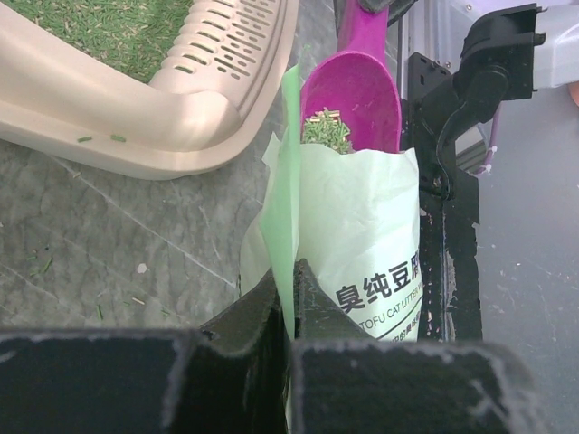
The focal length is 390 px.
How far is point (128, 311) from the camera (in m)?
0.27
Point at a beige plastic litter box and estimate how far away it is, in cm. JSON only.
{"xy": [16, 86], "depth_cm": 19.0}
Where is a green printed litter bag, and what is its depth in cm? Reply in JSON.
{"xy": [338, 217], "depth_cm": 16.4}
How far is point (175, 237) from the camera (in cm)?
30.0
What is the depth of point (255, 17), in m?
0.29
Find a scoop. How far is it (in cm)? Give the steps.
Position in the image: (349, 86)
Edge pixels: (309, 76), (391, 76)
Size in pixels = 391 - 309 = 82 px
Real size: about 4.5 cm
Distance from the camera = focal length * real size / size in pixels = 390 * 4.5 / 82 = 21.4 cm
